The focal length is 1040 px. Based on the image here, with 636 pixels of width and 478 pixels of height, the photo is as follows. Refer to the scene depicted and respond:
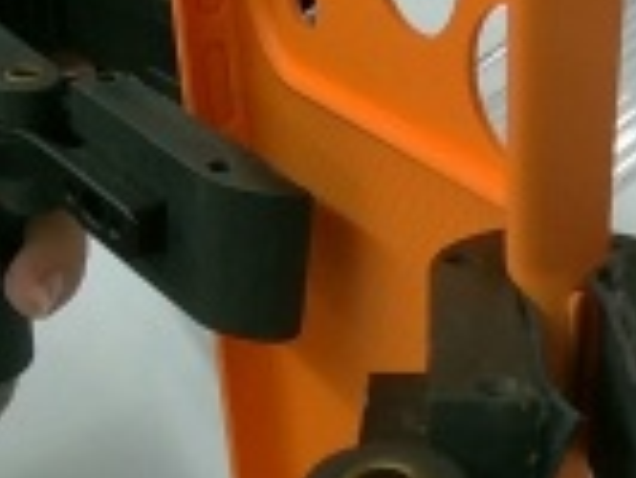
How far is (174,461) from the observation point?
35.4 cm

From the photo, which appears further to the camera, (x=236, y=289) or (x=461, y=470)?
(x=236, y=289)

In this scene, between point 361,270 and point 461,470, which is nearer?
point 461,470

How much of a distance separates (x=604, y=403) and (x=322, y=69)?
0.221 ft

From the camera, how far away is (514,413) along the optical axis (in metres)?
0.071

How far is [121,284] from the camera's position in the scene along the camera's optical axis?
1.482ft

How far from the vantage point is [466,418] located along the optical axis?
0.072 meters

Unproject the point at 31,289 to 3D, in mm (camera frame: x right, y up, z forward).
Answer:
(-53, -10, 206)

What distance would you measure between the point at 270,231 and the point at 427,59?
0.028 meters

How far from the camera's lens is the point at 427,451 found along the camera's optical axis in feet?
0.232

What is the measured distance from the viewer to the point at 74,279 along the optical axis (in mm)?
214

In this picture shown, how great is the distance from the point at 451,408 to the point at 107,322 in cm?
37.5

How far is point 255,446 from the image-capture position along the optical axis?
16.6 cm

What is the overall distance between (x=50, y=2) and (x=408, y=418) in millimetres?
136

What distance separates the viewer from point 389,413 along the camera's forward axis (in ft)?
0.269

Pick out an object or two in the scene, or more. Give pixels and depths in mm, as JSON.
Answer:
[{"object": "case", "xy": [413, 117], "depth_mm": 122}]

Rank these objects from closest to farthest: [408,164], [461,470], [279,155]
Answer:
[461,470], [408,164], [279,155]

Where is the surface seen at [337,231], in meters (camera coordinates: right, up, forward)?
(0.003, 0.001, 0.139)
